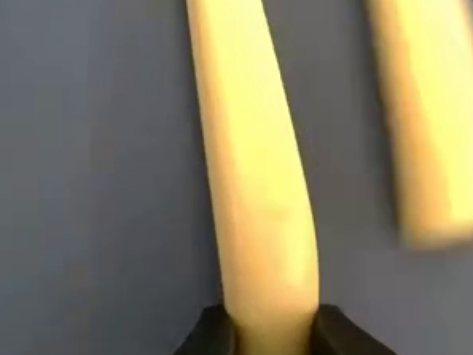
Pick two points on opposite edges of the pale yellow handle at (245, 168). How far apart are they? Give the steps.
Physical span ≈ 1.7 cm
Edge pixels: (209, 173), (299, 162)
Span in pixels = √((299 - 209)² + (173 - 162)²) = 91 px
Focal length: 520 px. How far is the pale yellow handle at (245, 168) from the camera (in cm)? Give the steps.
Distance from the camera = focal length × physical span / span in pixels = 520 × 1.7 / 91 = 9.7 cm
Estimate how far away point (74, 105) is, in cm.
9.5
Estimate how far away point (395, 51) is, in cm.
10.1
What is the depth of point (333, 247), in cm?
10.5
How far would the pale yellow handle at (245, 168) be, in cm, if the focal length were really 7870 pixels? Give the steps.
Distance from the camera = focal length × physical span / span in pixels = 7870 × 1.7 / 91 = 147.0 cm
